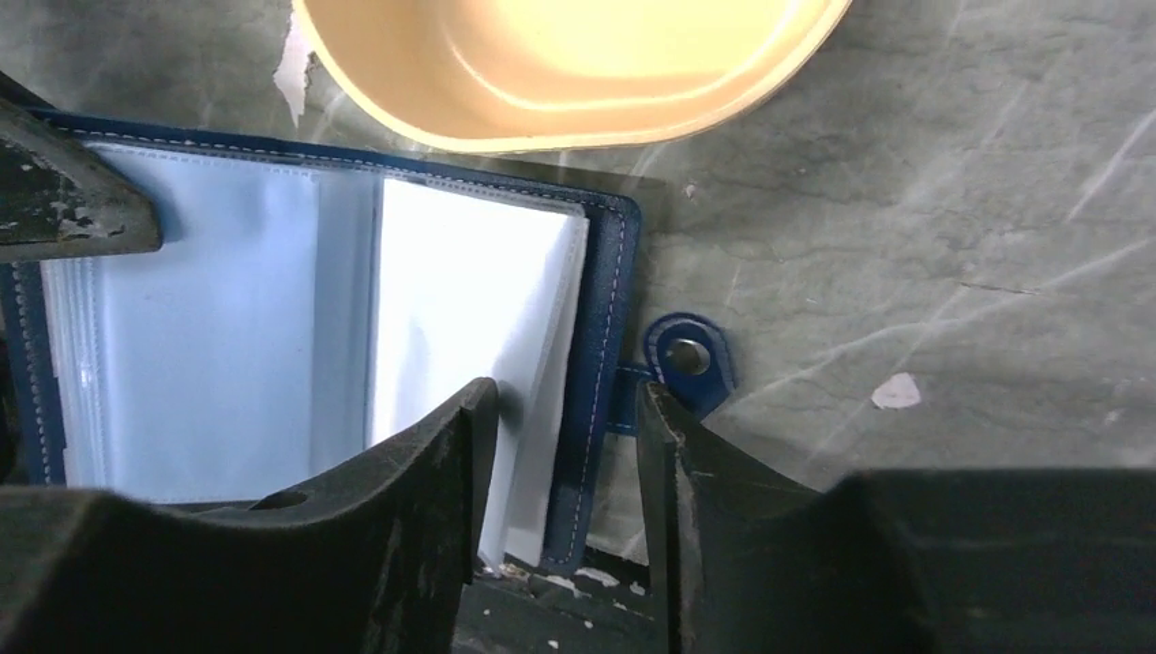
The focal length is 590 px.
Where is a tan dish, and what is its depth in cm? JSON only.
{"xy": [487, 75], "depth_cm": 14.6}
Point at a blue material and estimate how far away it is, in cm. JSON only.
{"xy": [612, 211], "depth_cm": 14.4}
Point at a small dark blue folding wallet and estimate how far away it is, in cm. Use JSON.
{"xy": [363, 278], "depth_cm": 15.6}
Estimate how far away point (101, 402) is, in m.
0.155
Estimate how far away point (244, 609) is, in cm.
5.3
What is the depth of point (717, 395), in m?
0.152
